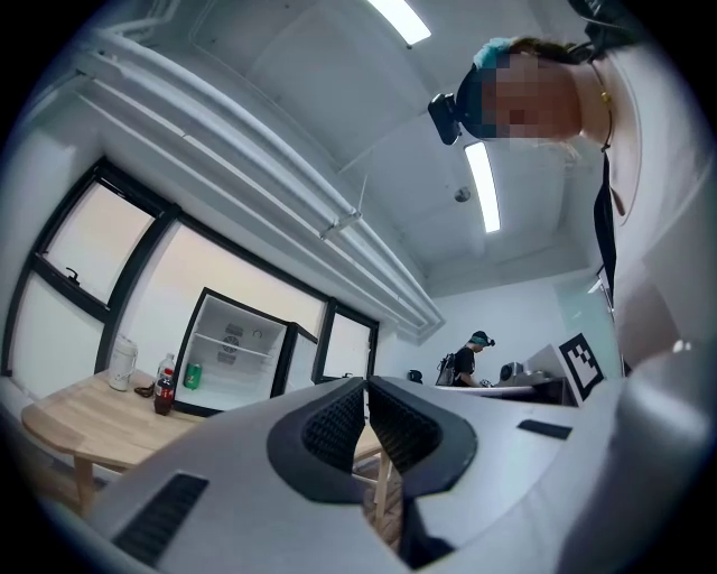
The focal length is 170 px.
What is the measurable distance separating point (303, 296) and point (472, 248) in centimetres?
299.8

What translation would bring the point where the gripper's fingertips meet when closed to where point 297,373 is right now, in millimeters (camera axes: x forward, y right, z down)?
(653, -326, 379)

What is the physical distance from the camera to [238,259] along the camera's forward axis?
1218mm

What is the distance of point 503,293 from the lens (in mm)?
2314

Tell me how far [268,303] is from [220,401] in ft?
2.959

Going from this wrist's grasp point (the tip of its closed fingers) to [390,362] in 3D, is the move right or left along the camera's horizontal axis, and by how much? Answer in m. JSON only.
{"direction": "right", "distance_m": 0.381}

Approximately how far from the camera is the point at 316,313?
1.743 metres

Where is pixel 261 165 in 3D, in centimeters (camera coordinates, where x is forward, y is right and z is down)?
(80.8, -60.6, -74.6)

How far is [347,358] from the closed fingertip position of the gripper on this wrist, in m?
1.971

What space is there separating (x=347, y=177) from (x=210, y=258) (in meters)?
1.763

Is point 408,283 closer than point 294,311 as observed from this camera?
No

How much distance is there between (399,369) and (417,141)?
298.6 cm

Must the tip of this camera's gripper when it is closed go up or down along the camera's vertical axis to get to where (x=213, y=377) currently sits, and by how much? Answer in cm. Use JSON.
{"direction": "down", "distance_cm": 36.7}

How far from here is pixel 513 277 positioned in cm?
229.2

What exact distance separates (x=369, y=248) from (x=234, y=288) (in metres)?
1.195

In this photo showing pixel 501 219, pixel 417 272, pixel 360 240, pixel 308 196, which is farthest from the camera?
pixel 417 272

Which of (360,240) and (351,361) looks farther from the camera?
(351,361)

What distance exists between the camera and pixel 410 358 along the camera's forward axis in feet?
8.669

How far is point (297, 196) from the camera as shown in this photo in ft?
3.306

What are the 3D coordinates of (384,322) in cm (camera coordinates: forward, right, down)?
(241.5, 34.5, 50.6)

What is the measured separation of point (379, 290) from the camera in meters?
2.045

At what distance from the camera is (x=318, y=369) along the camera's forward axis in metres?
1.522

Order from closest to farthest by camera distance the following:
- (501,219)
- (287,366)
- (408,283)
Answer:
(287,366)
(408,283)
(501,219)

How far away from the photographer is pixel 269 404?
6.6cm

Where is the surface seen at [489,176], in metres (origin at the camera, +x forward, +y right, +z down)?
(1.270, 1.281, -1.116)

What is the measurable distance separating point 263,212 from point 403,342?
2.492 metres

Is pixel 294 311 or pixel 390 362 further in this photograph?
pixel 390 362
